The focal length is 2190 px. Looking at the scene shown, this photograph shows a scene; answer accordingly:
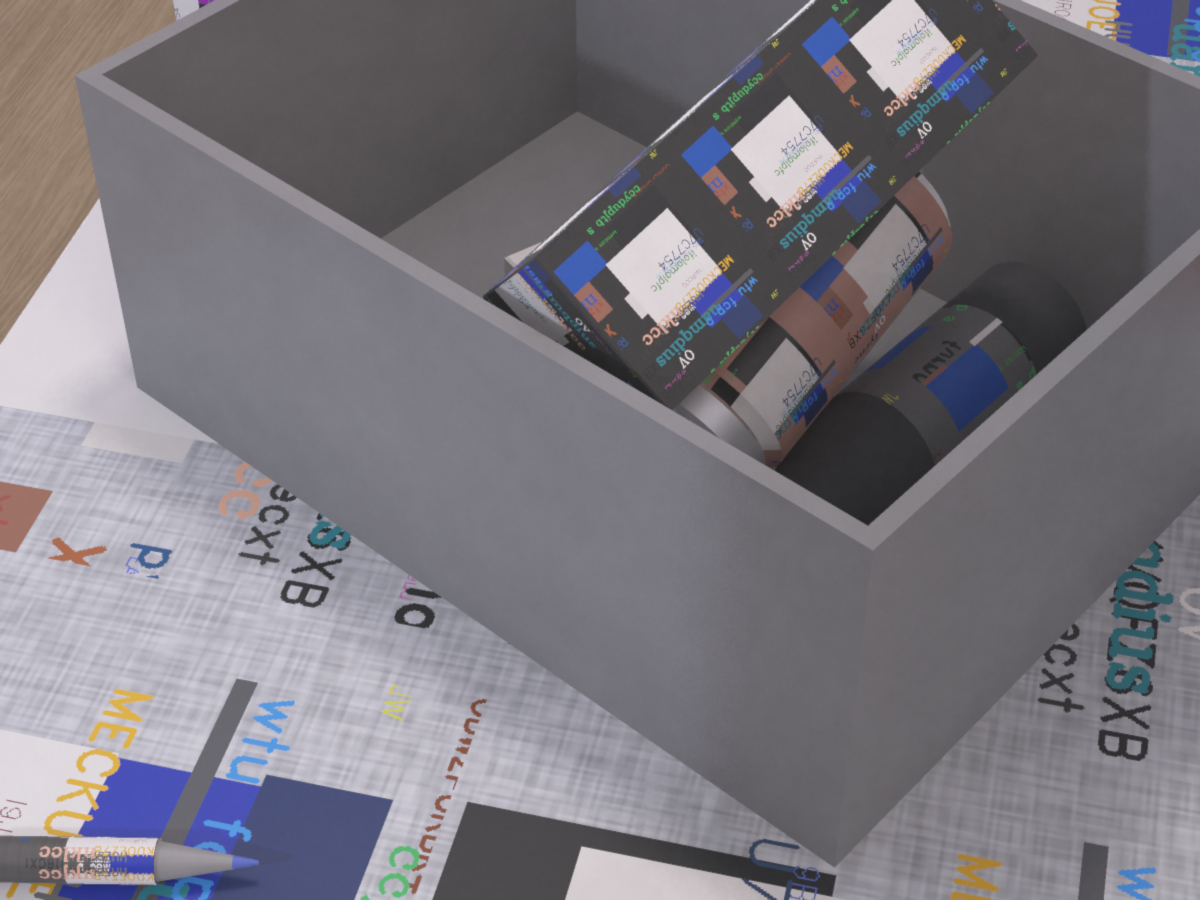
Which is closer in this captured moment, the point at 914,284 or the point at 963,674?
the point at 963,674

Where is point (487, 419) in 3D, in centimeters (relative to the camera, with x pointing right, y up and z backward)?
(-4.2, 1.1, -81.0)

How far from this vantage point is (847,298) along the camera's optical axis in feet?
2.85

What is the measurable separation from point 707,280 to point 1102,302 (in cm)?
27.0

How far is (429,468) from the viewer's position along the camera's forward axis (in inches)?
33.80

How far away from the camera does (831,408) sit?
906mm

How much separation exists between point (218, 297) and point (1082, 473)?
1.166ft

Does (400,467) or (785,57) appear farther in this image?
(400,467)

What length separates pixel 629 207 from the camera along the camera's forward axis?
2.529ft

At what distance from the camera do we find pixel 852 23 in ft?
2.66

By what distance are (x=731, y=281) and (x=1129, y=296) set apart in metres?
0.14

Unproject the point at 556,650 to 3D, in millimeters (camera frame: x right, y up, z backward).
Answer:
(-17, -79, -867)

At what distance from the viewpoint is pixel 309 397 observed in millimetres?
895

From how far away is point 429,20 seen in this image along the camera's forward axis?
1.03 metres

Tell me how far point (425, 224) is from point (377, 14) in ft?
0.41

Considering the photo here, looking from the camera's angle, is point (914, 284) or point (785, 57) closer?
point (785, 57)

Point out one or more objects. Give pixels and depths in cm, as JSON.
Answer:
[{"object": "box", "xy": [760, 185], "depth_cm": 78.8}]

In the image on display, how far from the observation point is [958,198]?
1.00m
